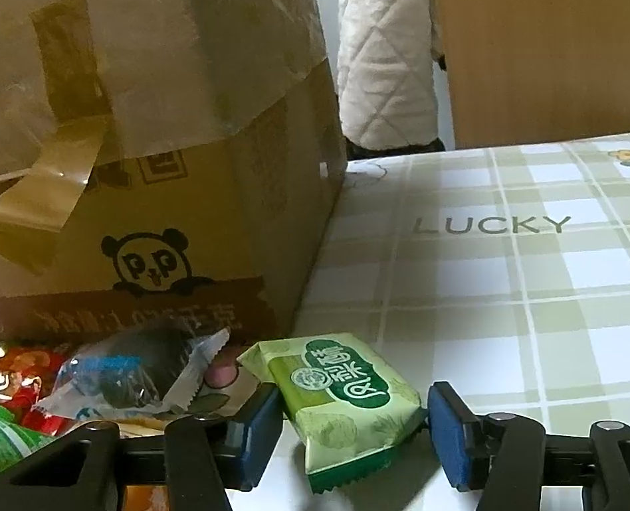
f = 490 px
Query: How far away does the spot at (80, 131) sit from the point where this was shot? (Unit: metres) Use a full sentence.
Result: The estimated depth of the spot at (80, 131) from the camera is 0.178 meters.
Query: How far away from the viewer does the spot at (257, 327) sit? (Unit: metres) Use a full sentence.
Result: The depth of the spot at (257, 327) is 0.227 meters.
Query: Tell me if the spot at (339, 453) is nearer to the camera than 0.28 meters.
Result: yes
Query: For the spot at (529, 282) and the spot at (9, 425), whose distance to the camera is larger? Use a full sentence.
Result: In this photo, of the spot at (529, 282) and the spot at (9, 425), the more distant one is the spot at (529, 282).
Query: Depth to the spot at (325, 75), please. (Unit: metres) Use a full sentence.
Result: From the viewpoint of this photo, the spot at (325, 75) is 0.334 meters away.
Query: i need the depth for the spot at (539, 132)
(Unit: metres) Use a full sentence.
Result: Looking through the camera, the spot at (539, 132) is about 0.509 meters away.
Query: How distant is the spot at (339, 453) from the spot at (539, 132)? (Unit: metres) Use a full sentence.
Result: The vector from the spot at (539, 132) to the spot at (339, 453) has a length of 0.502 meters.
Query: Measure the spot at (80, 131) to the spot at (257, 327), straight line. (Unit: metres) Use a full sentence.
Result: Going straight from the spot at (80, 131) to the spot at (257, 327) covers 0.117 meters.
